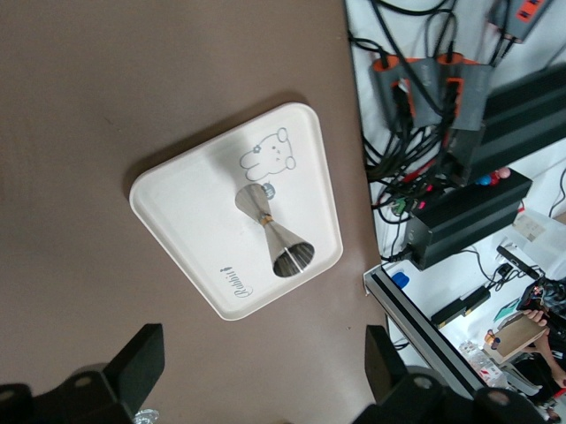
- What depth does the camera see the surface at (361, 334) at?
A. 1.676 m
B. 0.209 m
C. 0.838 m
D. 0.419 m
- C
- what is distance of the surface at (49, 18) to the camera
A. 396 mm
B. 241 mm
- B
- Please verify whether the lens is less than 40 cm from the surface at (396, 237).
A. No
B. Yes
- A
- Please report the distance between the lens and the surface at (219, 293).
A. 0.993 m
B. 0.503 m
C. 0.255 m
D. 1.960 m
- B
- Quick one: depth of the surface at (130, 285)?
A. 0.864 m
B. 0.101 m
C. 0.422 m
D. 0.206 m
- C
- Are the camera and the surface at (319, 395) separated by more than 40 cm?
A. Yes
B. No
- A
